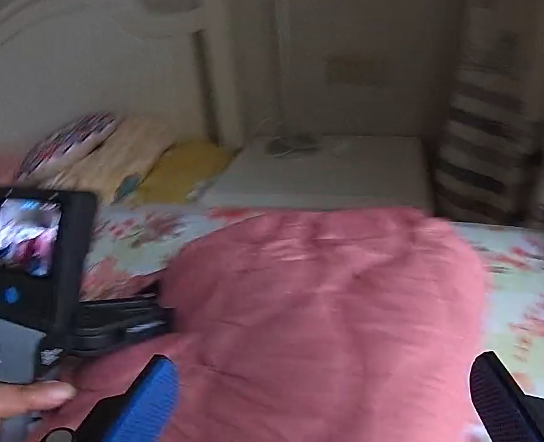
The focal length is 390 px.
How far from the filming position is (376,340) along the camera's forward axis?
0.21m

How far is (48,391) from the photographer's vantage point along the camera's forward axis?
20.3cm

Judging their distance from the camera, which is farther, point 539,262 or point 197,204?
point 197,204

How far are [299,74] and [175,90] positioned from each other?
0.40 metres

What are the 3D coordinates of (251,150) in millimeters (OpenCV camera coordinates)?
(-63, -210, 1150)

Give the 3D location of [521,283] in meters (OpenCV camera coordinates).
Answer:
(0.262, 0.062, 0.348)

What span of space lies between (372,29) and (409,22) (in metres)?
0.11

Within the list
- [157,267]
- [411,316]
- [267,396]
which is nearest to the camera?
[267,396]

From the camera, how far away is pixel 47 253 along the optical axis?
0.660ft

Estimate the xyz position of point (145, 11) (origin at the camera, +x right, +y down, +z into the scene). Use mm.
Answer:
(-415, -662, 1064)

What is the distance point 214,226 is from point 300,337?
35.0 centimetres

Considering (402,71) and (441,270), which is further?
(402,71)

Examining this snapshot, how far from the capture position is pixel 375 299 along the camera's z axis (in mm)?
232

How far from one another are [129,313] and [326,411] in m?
0.16

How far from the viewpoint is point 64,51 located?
1.20 meters

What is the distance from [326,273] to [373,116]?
3.107 feet

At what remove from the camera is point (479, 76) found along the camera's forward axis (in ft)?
2.29

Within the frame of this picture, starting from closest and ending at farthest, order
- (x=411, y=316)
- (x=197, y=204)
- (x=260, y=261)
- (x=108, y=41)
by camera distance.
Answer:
(x=411, y=316) → (x=260, y=261) → (x=197, y=204) → (x=108, y=41)

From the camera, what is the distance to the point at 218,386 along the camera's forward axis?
0.655ft

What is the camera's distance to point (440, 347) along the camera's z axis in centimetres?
20.9

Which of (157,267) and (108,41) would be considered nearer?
(157,267)

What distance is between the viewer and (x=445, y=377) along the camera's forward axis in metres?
0.20

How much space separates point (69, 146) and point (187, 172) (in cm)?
38.1
